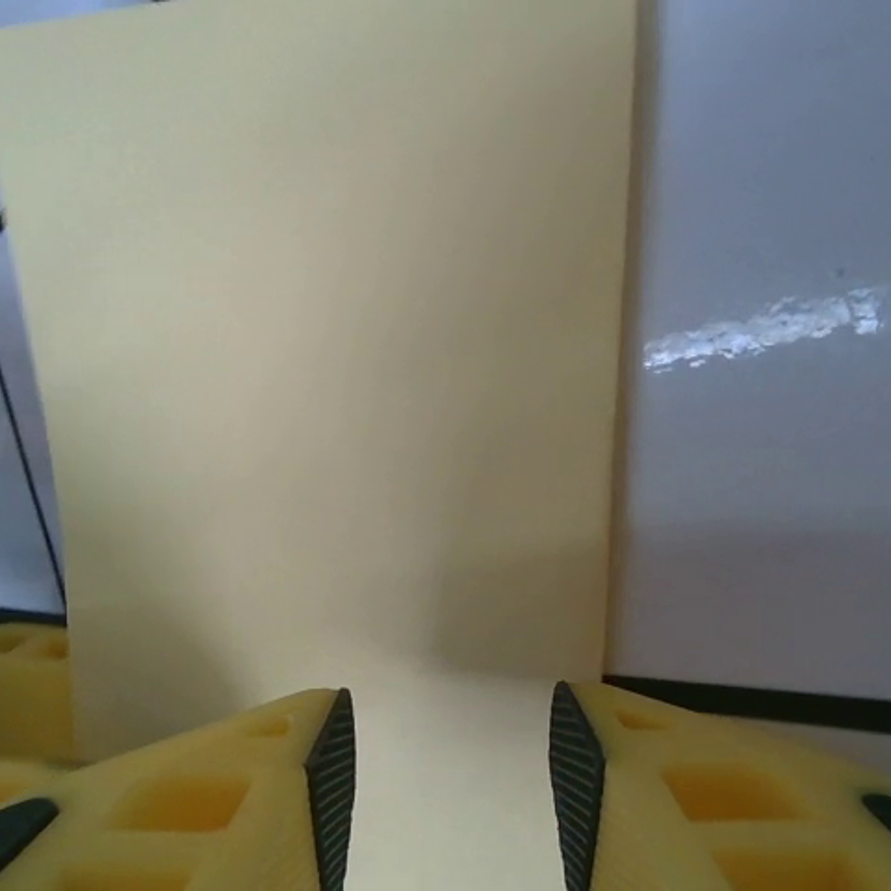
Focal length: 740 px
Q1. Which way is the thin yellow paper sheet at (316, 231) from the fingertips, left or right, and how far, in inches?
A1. Left by 0.8 inches

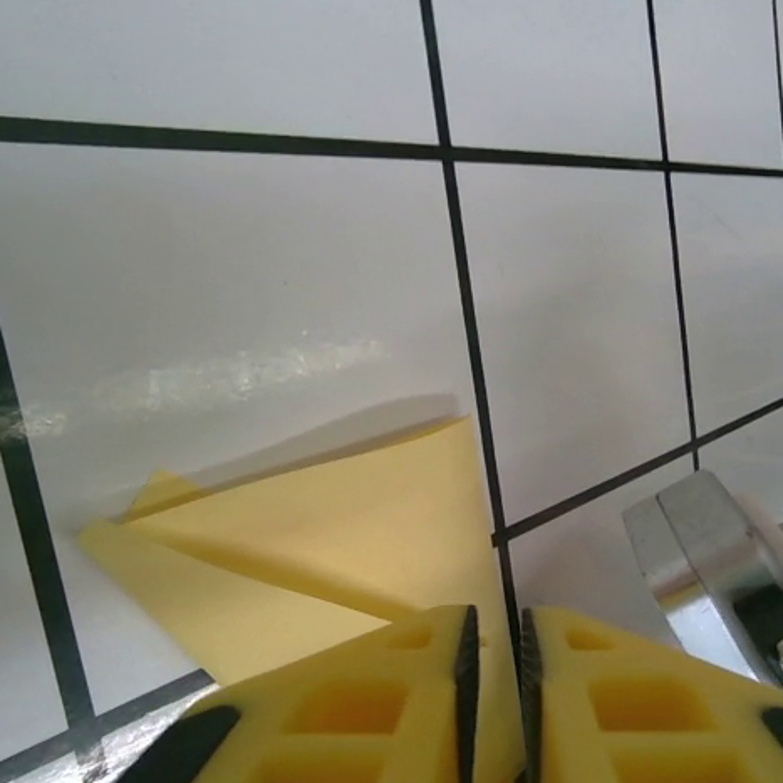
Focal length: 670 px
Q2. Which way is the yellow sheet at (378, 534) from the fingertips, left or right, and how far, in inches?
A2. Left by 1.1 inches

